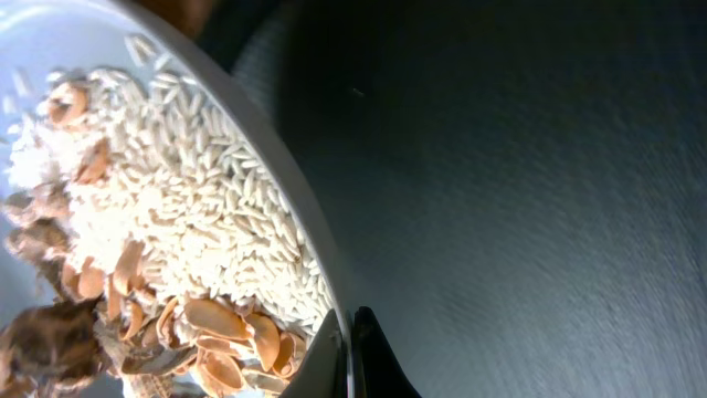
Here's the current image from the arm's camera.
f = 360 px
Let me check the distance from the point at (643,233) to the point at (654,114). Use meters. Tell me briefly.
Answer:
I'd say 0.044 metres.
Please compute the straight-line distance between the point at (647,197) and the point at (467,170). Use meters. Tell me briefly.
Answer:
That's roughly 0.063 metres.
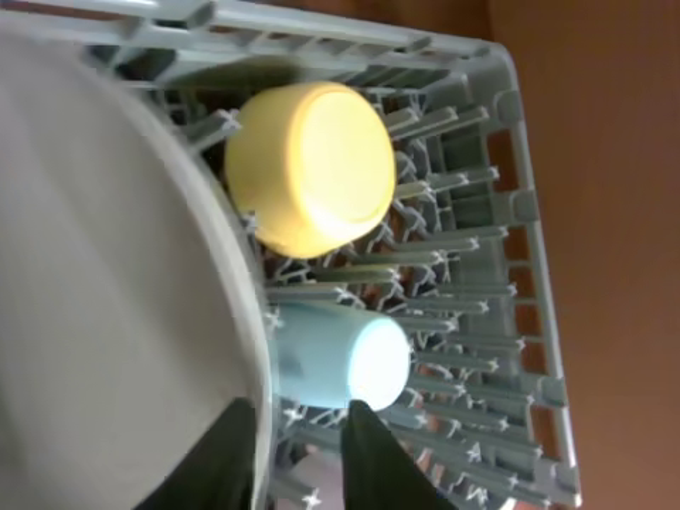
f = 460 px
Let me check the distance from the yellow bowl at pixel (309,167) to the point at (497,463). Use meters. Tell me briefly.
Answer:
I'd say 0.428 metres.
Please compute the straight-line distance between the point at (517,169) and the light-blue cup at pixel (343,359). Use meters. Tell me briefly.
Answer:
That's roughly 0.295 metres.
